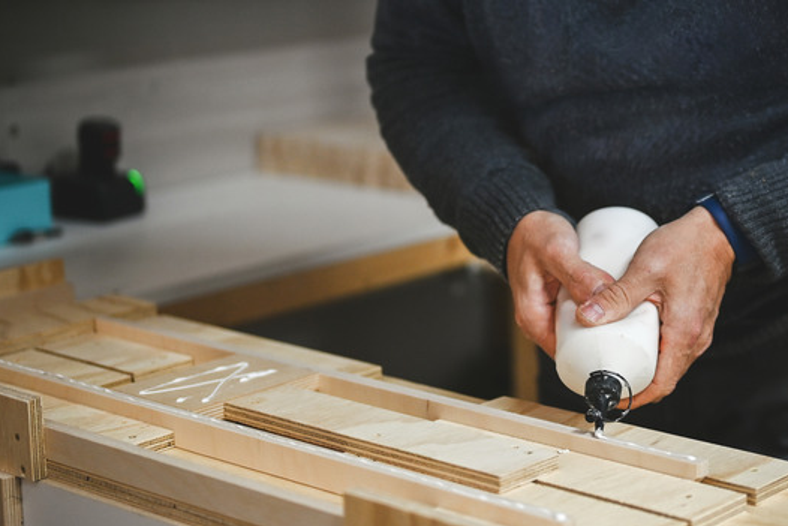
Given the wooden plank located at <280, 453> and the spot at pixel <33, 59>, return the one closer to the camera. the wooden plank located at <280, 453>
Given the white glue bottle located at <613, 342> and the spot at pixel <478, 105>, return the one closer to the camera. the white glue bottle located at <613, 342>
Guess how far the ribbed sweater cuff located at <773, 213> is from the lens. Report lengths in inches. 73.3 inches
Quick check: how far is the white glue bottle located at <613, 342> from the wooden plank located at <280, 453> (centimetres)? 29.1 centimetres
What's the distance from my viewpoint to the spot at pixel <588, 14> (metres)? 1.996 metres
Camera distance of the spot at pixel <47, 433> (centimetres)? 176.5 centimetres
